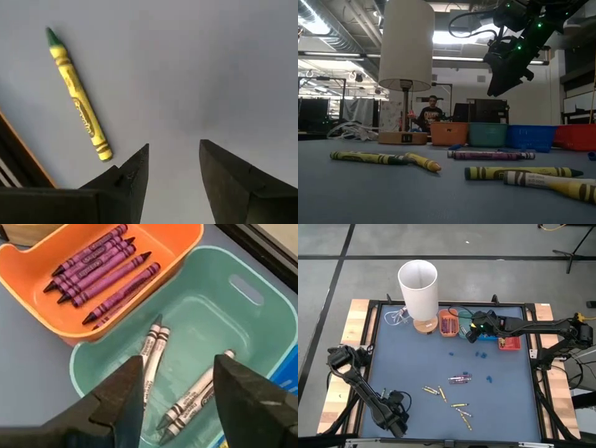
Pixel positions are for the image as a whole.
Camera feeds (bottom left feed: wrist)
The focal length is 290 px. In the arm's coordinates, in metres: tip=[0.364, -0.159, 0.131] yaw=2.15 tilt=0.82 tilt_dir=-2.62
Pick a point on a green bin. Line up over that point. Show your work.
Green bin: at (273, 337)
Spot straight below the gripper: (154, 420)
Gap right in the image ≈ 0.094 m
Gap up in the image ≈ 0.059 m
Image right, in the arm's axes = (cos(yaw), sin(yaw)) = (cos(2.15), sin(2.15)) = (-0.547, 0.837)
Image up, in the arm's axes = (-sin(yaw), cos(yaw)) = (-0.837, -0.547)
Move = gap right × image right + gap up × image up = 0.094 × (-0.547, 0.837) + 0.059 × (-0.837, -0.547) = (-0.101, 0.046) m
New position = tip + move = (0.364, -0.159) + (-0.101, 0.046) = (0.263, -0.113) m
Distance to move = √((-0.101)² + 0.046²) = 0.111 m
Lined up before the move (within 0.02 m)? 0.111 ≥ 0.02, so no
